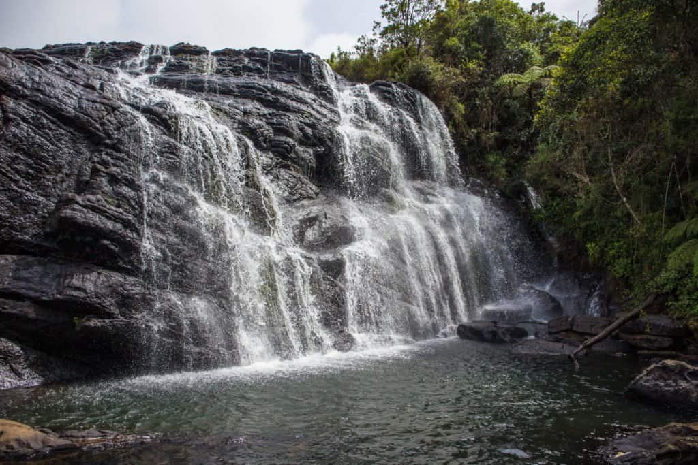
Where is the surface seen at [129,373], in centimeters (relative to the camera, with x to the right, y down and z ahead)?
(-442, 284, 970)

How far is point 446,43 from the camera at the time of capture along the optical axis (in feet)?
85.5

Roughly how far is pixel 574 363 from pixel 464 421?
16.6 ft

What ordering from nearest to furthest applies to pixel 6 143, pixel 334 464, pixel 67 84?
pixel 334 464, pixel 6 143, pixel 67 84

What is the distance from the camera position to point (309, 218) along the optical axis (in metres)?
15.2

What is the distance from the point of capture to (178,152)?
43.4 feet

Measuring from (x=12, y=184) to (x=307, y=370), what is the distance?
7.22 meters

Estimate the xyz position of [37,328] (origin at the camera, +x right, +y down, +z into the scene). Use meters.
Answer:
(-5.90, 1.82, 9.12)

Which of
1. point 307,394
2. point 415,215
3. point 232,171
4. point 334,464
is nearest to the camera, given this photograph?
point 334,464

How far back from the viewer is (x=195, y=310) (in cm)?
1085

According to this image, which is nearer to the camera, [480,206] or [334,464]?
[334,464]

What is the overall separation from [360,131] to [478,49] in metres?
12.0

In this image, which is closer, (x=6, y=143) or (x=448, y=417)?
(x=448, y=417)

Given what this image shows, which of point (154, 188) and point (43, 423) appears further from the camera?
point (154, 188)

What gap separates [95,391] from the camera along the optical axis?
8516mm

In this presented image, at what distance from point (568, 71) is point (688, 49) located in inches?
137

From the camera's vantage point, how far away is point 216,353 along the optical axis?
416 inches

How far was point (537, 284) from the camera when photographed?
1827 centimetres

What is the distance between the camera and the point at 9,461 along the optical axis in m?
5.49

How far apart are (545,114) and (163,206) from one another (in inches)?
541

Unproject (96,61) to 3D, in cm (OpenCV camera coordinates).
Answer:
(-992, -672, 1894)

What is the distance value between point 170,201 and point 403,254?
24.8 feet

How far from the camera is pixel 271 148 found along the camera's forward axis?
16.4 m
